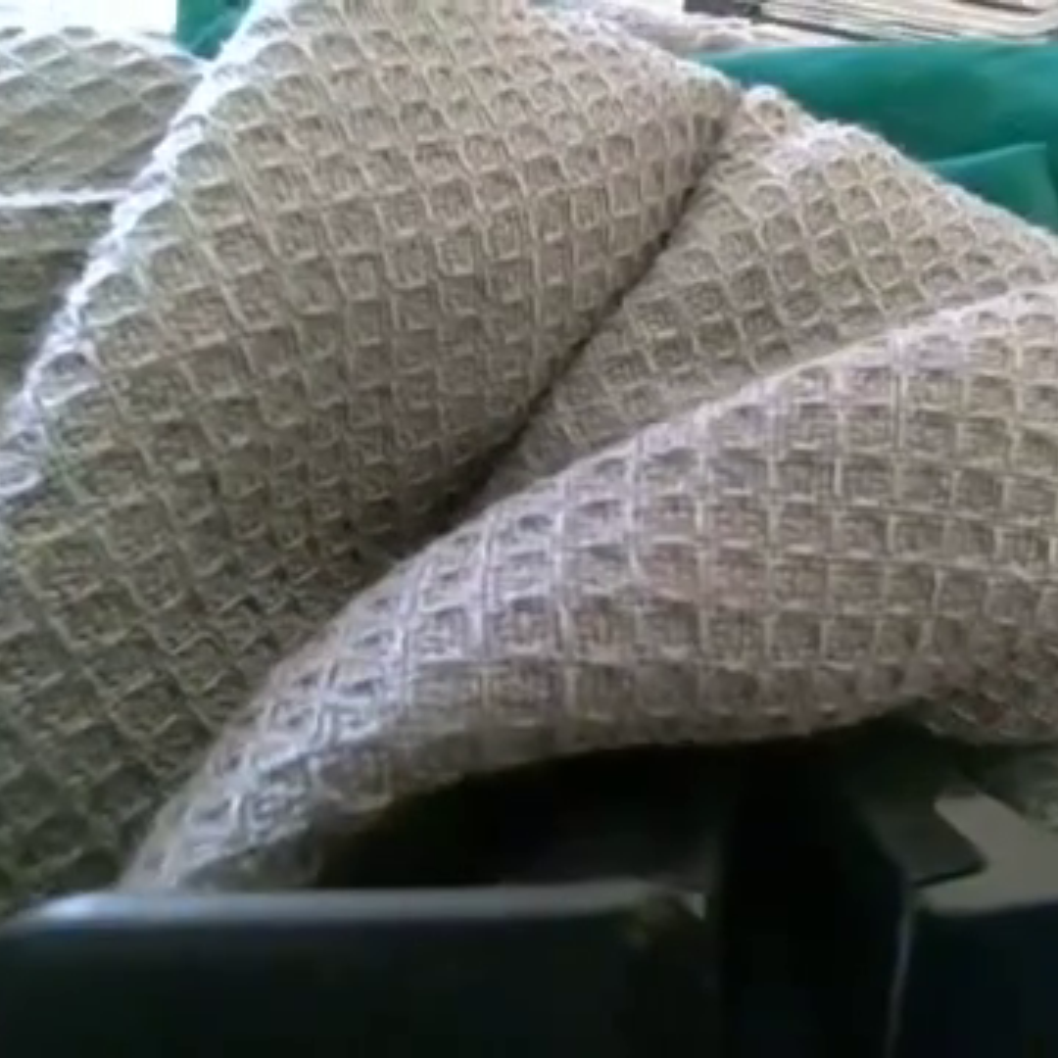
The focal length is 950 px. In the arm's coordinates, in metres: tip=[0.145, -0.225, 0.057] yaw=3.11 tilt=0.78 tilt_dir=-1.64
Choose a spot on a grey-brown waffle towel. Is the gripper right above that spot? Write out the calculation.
Grey-brown waffle towel: at (395, 407)
Going straight down, the gripper lands at: (753, 692)
Gap right in the picture ≈ -0.037 m
Gap up in the picture ≈ 0.019 m
Picture right, in the arm's axes = (cos(yaw), sin(yaw)) = (cos(3.11), sin(3.11)) = (-1.000, 0.032)
Picture up, in the arm's axes = (-sin(yaw), cos(yaw)) = (-0.032, -1.000)
Move = gap right × picture right + gap up × picture up = -0.037 × (-1.000, 0.032) + 0.019 × (-0.032, -1.000) = (0.036, -0.020) m
Goal = tip + move = (0.145, -0.225) + (0.036, -0.020) = (0.181, -0.245) m
Length of the move = √(0.036² + (-0.020)²) = 0.041 m
Lined up (within 0.02 m)? 0.041 ≥ 0.02, so no
